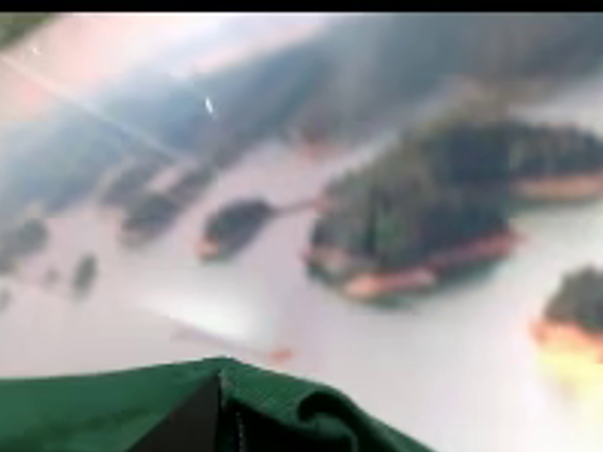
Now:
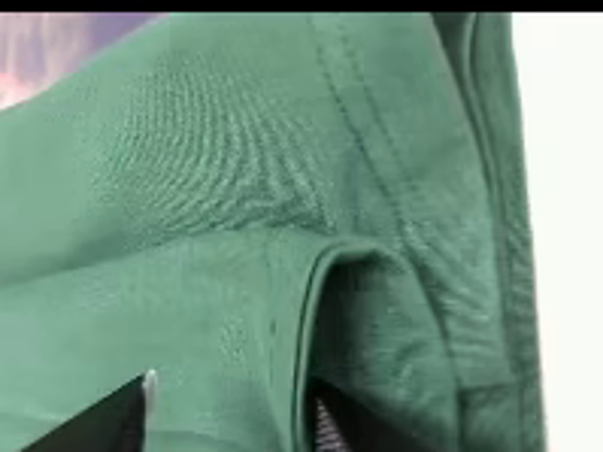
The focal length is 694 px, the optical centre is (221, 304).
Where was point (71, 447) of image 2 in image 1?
on the gripper
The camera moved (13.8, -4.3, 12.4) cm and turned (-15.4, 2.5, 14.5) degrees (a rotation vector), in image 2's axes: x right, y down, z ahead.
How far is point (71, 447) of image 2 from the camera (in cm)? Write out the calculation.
Same point in image 1: it moves with the camera, so can't triangulate
Estimated depth ≈ 14.9 cm
